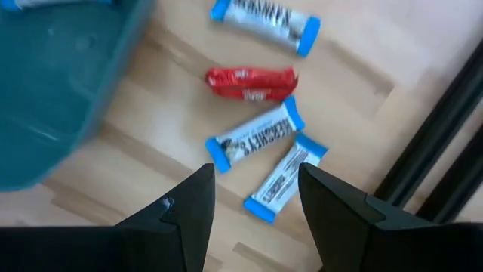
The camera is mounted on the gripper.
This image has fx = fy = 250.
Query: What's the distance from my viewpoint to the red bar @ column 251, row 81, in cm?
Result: The depth is 21.1 centimeters.
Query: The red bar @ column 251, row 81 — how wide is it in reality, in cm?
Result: Approximately 2.8 centimeters.
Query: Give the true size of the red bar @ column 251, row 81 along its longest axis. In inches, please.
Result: Somewhere around 3.1 inches.
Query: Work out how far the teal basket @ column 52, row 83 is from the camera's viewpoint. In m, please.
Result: Its depth is about 0.219 meters.
